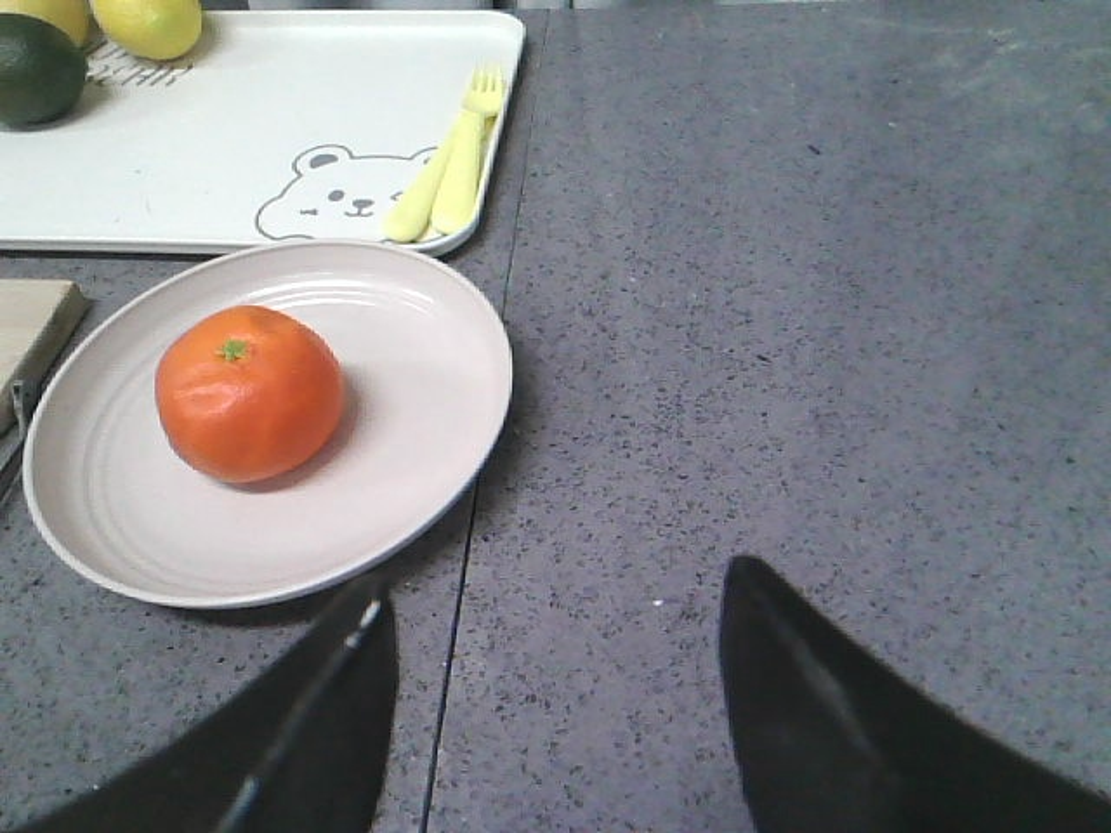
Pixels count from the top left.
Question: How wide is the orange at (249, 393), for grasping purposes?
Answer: 70 millimetres

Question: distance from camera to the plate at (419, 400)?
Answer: 374 millimetres

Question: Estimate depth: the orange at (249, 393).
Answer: 328 millimetres

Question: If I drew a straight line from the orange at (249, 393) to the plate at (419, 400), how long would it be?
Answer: 73 millimetres

